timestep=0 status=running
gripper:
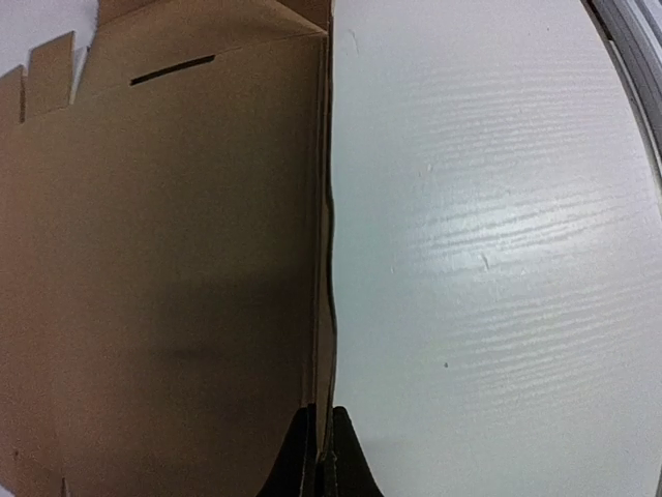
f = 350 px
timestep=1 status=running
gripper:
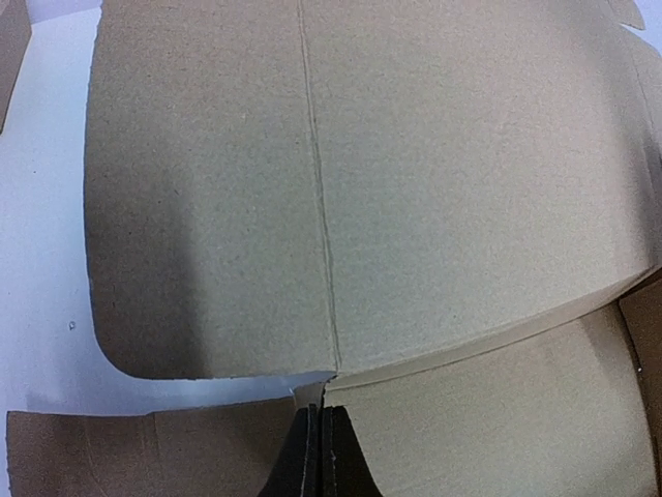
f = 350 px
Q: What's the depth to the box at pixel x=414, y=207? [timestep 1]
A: Approx. 0.092 m.
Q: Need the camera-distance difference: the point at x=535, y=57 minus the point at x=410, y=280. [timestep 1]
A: Approx. 0.024 m.
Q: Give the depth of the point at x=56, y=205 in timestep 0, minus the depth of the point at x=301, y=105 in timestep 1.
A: 0.080 m.
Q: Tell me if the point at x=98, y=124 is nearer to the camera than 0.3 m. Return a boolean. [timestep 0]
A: True
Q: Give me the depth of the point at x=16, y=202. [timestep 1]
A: Approx. 0.157 m.
